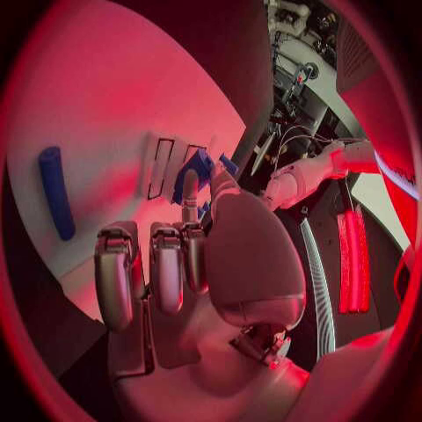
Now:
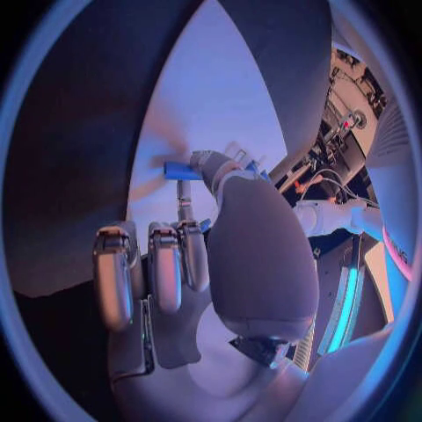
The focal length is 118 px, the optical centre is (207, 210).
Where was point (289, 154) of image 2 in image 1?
[248, 129]
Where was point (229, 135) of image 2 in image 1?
[135, 129]
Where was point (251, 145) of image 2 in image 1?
[184, 128]
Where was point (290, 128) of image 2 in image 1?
[237, 91]
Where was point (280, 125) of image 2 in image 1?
[219, 88]
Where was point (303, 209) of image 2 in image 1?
[280, 179]
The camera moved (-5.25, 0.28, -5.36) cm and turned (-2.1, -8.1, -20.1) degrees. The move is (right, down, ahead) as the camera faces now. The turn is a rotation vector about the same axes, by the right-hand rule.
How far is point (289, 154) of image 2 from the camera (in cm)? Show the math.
In image 1: (248, 129)
Lens distortion: too large to triangulate
Depth: about 33.9 cm
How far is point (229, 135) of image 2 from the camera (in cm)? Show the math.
In image 1: (135, 129)
Lens distortion: too large to triangulate
Depth: about 13.6 cm
